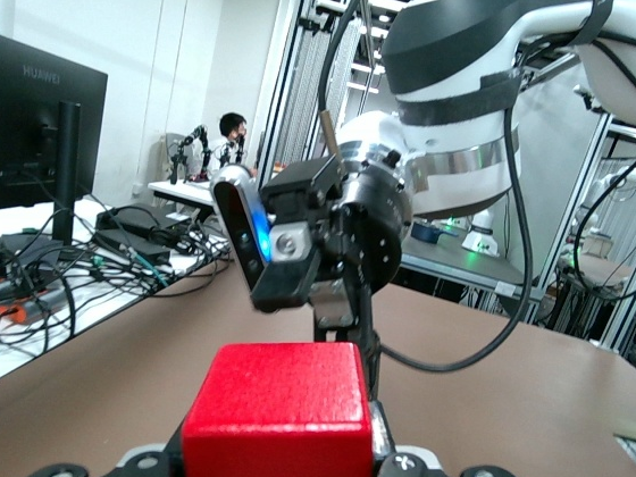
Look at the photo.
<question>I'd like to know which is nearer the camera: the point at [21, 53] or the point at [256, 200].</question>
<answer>the point at [256, 200]</answer>
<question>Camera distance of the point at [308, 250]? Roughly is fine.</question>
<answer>29 cm</answer>
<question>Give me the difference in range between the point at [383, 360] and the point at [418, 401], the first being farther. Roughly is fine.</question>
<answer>12 cm</answer>
